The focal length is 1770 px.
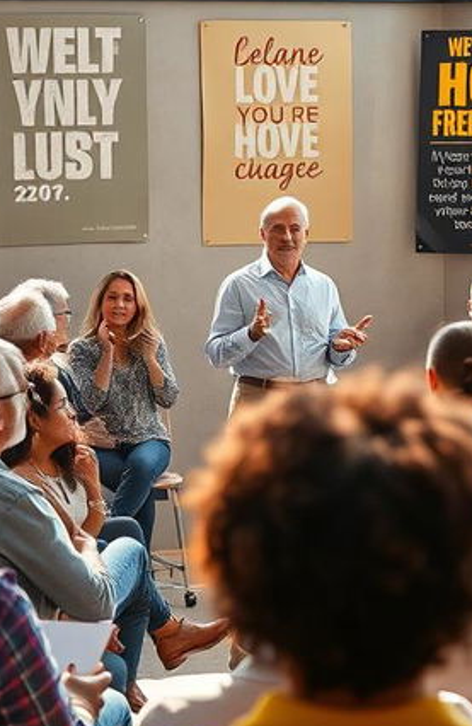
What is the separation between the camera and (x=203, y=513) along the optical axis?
1.48 m

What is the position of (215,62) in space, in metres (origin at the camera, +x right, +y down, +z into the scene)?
(-0.10, -1.45, 8.52)

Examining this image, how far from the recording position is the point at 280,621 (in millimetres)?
1412

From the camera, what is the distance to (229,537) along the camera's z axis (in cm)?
144

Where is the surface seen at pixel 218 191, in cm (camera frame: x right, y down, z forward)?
(-8, -83, 855)

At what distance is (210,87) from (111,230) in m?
0.85

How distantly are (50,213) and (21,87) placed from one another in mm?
603

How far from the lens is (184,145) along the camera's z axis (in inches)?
335

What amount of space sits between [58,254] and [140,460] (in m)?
1.82

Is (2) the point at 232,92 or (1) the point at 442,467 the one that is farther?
(2) the point at 232,92

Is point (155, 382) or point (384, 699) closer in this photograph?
point (384, 699)

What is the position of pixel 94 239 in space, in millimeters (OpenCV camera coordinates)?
(-669, -585, 8388)

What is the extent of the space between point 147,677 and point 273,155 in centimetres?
315

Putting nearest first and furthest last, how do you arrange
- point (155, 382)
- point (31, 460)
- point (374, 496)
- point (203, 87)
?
point (374, 496)
point (31, 460)
point (155, 382)
point (203, 87)

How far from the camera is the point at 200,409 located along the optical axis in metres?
8.57

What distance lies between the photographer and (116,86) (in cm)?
840

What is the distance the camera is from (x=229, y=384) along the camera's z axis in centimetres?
859

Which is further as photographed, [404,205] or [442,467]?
[404,205]

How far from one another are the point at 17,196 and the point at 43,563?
16.2 feet

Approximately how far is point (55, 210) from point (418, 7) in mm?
2103

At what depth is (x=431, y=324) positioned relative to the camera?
29.1ft

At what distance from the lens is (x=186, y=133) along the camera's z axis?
28.0 feet

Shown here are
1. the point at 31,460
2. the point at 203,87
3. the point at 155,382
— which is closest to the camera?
the point at 31,460
